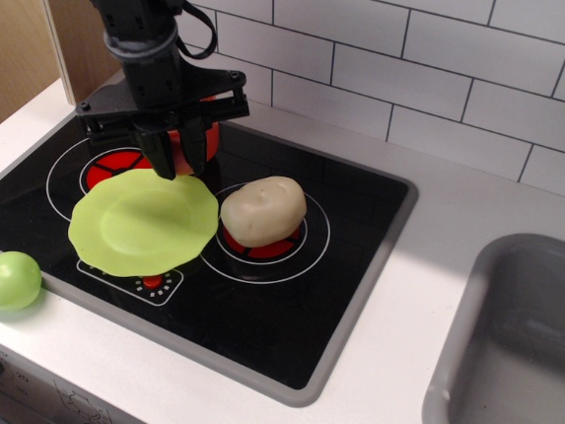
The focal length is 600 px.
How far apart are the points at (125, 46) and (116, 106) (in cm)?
4.9
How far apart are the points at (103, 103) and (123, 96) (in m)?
0.013
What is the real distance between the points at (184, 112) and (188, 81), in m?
0.021
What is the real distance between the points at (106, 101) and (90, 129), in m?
0.024
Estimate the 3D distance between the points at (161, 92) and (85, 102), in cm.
5.1
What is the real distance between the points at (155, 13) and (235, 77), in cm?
7.1
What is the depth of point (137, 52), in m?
0.312
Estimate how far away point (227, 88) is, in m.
0.355
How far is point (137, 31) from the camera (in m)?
0.307
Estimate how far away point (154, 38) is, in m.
0.310
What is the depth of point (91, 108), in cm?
35.7
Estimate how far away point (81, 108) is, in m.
0.358
